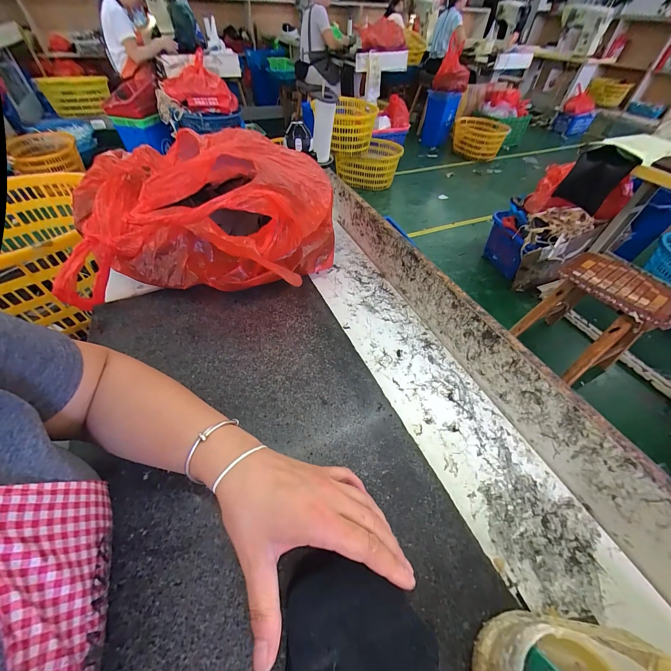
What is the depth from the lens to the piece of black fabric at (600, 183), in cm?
129.1
